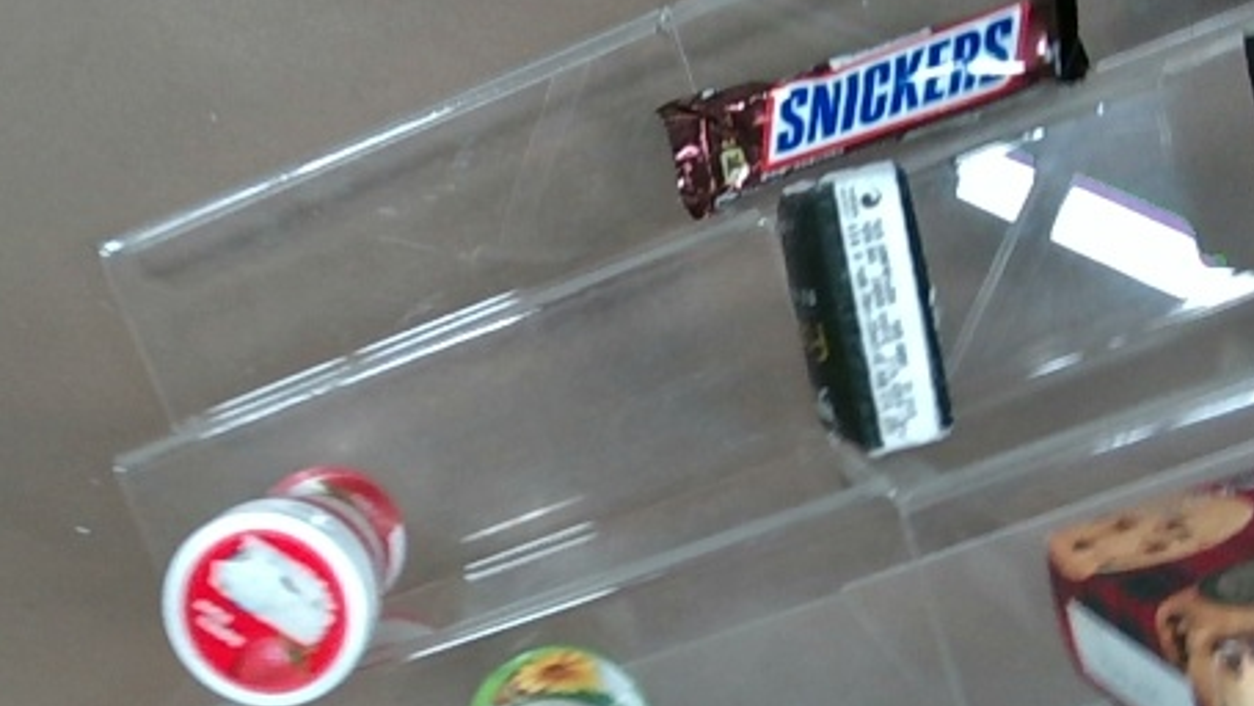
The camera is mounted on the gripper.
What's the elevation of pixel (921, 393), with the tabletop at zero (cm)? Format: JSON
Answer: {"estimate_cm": 14.1}
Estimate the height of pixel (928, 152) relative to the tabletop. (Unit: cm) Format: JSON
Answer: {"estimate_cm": 2.6}
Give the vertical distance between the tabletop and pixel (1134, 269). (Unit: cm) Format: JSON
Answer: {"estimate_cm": 1.6}
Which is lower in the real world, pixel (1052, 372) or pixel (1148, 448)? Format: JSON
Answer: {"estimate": "pixel (1052, 372)"}
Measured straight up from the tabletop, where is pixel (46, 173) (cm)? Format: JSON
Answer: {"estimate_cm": 0.0}
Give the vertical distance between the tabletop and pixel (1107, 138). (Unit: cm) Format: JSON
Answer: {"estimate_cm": 1.7}
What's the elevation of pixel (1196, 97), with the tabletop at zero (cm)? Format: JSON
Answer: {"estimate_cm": 1.8}
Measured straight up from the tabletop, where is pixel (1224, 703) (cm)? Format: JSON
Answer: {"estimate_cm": 22.7}
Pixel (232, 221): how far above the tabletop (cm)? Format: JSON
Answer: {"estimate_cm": 0.0}
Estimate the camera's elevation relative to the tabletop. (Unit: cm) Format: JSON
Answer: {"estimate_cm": 43.4}
